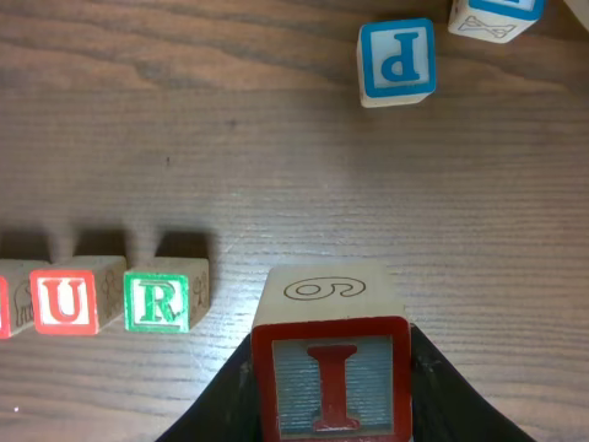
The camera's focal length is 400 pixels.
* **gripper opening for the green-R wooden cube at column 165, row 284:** 3.8cm.
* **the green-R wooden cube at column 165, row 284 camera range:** 17.8cm.
